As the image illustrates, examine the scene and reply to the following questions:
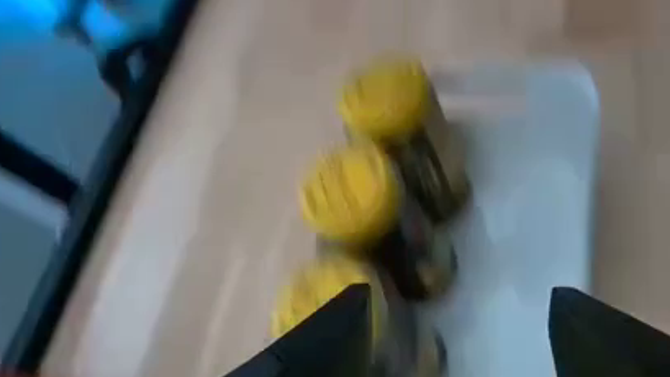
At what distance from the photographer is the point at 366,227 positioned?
23.5 centimetres

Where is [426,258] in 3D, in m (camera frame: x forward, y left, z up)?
(0.277, -0.049, -0.037)

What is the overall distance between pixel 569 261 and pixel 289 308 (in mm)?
167

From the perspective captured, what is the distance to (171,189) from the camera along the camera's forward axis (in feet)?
1.56

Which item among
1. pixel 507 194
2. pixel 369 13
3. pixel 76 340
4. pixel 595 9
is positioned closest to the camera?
pixel 507 194

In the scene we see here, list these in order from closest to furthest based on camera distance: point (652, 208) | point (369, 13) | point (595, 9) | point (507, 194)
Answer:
1. point (652, 208)
2. point (507, 194)
3. point (595, 9)
4. point (369, 13)

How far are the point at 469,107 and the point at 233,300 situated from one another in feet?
0.69

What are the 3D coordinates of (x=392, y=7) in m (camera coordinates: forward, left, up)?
(0.478, -0.052, 0.161)

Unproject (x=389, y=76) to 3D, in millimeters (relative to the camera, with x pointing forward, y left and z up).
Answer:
(272, -28, 57)

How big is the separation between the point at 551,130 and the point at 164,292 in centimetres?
30.2

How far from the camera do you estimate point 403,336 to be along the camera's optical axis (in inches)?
9.02

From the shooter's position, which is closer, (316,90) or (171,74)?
(316,90)

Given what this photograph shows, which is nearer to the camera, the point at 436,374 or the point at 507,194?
the point at 436,374

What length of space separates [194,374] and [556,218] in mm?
260

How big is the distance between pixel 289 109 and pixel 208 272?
15.3cm

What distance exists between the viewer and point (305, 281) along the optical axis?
0.23 m

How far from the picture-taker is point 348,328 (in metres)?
0.08

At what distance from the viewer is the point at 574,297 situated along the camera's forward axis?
3.61 inches

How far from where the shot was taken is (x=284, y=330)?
223 mm

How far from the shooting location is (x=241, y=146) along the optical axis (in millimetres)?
466

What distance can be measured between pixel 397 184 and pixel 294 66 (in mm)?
282

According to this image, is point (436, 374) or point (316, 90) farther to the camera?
point (316, 90)

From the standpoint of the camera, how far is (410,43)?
0.45m
